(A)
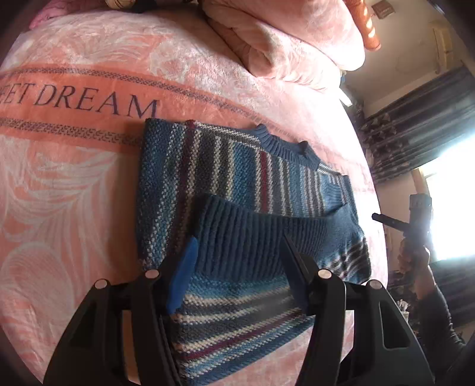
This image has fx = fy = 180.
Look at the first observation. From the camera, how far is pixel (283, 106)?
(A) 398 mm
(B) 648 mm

A

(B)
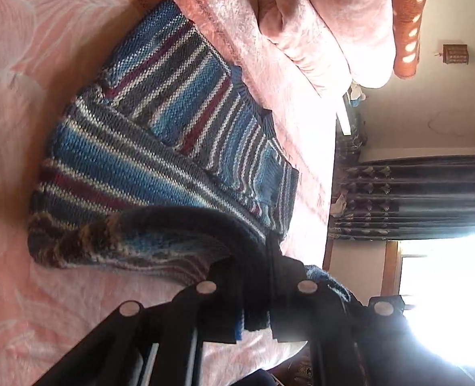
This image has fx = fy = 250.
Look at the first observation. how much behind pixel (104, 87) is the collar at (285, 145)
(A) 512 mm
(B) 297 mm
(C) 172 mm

C

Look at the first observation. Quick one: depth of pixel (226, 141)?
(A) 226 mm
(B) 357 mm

A

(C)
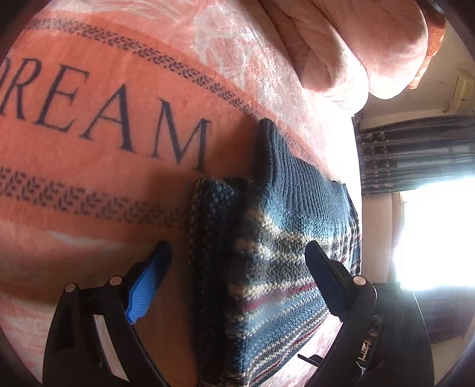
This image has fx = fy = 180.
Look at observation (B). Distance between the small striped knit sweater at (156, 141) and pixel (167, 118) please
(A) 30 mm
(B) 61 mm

A

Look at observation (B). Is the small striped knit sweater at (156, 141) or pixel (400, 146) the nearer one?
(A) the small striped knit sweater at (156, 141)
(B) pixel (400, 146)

A

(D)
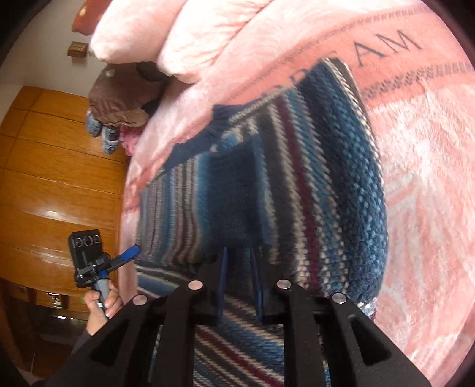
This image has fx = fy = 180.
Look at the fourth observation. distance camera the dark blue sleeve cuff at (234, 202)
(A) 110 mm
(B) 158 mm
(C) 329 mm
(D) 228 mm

B

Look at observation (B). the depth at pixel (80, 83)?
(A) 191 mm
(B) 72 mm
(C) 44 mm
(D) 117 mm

A

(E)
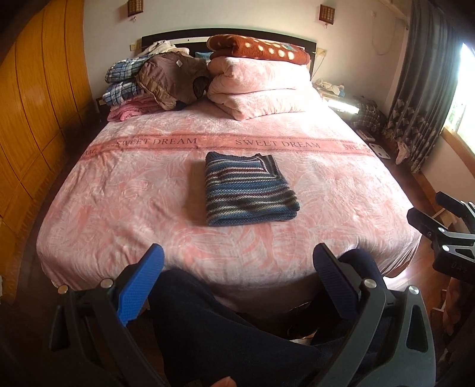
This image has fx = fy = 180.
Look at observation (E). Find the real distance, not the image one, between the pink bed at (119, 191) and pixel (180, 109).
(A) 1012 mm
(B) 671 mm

B

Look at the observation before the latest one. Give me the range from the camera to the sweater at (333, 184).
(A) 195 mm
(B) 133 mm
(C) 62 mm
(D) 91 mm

D

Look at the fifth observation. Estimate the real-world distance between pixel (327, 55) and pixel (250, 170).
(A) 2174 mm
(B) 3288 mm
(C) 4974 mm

A

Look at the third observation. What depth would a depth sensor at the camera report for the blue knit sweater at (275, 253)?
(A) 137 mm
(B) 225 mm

A

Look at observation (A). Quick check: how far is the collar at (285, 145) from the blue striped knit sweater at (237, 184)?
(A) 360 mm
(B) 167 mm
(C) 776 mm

B

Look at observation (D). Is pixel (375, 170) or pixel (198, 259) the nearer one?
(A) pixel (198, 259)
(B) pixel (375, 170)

B

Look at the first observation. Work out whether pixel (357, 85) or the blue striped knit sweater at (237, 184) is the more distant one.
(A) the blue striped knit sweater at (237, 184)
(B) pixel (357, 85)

B

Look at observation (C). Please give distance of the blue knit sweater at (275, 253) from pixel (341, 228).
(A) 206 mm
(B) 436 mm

A

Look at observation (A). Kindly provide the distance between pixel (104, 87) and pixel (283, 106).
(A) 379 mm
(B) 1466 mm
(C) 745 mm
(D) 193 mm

A

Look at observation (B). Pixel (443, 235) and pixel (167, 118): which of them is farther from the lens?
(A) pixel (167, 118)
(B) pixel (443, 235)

B

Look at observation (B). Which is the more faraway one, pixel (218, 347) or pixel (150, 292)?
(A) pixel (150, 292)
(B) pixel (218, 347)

B

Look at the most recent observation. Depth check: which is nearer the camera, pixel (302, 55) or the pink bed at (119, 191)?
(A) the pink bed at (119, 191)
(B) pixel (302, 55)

A

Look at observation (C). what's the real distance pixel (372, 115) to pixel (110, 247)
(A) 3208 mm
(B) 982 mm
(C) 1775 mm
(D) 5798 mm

A

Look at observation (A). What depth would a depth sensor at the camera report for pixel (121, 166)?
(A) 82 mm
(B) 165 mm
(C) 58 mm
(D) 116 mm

B

